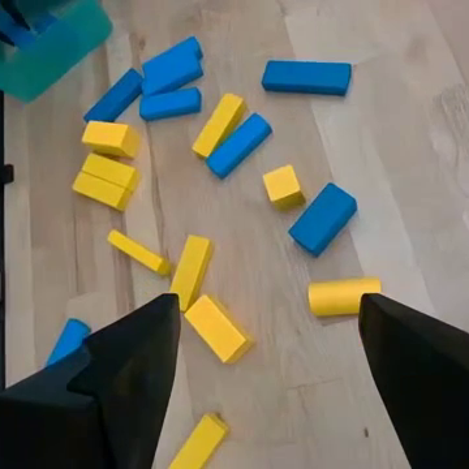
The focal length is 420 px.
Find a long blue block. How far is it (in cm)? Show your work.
Location: (289, 77)
Edges: (265, 74), (349, 79)
Size in pixels = √((349 - 265)² + (79 - 74)²) = 84 px
Actual size ≈ 9.0 cm
Distance = focal length × actual size / size in pixels = 420 × 9.0 / 84 = 45.0 cm
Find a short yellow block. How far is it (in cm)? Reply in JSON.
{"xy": [209, 434], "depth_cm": 37.2}
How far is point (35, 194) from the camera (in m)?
0.55
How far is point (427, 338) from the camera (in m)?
0.08
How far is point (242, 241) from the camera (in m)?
0.43
